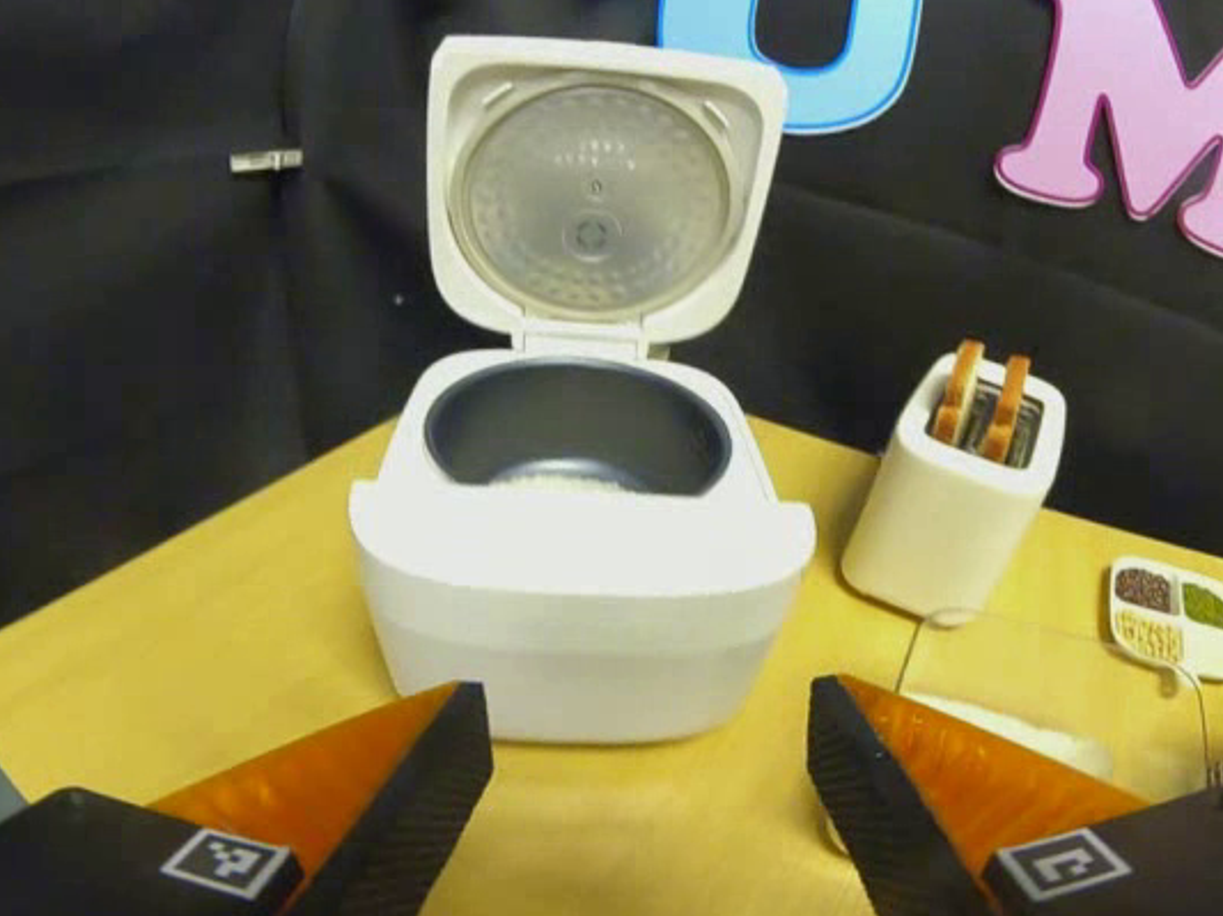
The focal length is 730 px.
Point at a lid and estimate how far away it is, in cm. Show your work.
Location: (600, 143)
Endpoints: (427, 184), (762, 204)
Size in the image = √((762 - 427)² + (204 - 184)²) = 336 px
Actual size ≈ 23.9 cm
Distance = focal length · actual size / size in the image = 730 · 23.9 / 336 = 51.9 cm
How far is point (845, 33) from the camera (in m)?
0.665
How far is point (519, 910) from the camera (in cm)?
27.7
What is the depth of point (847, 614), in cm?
52.7
